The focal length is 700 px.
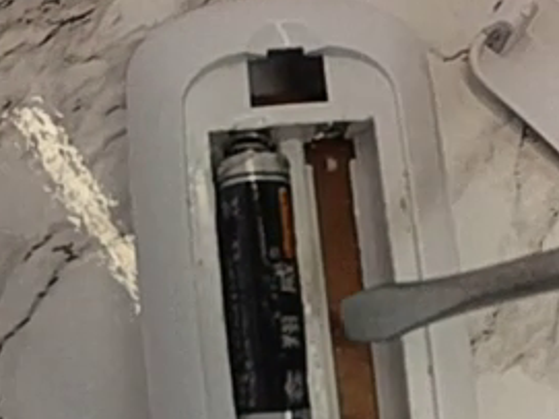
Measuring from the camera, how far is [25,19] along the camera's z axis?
11.3 centimetres

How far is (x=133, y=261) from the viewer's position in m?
0.104

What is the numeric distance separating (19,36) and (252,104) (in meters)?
0.049

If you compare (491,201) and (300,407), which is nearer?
(300,407)

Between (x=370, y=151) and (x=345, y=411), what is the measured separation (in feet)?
0.110

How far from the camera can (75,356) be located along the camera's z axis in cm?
10.0

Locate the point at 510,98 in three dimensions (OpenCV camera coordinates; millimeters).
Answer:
(39, -20, 115)

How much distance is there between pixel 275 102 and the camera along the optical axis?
9.1cm

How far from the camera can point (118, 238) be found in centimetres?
10.5

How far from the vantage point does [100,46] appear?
113 millimetres

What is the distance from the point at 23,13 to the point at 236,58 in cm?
4.7

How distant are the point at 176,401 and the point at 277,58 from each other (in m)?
0.046

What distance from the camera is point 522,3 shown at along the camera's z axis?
12.3 centimetres

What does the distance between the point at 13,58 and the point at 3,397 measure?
55 mm

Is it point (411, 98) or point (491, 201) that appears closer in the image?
point (411, 98)

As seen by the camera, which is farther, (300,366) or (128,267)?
(128,267)

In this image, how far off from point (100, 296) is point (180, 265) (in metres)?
0.022

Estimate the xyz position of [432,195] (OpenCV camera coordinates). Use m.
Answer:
(0.020, -0.002, 0.090)

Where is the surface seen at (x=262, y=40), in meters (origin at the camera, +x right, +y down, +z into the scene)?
(-0.002, -0.023, 0.092)

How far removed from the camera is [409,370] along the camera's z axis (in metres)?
0.084

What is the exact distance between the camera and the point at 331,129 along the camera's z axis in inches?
3.60
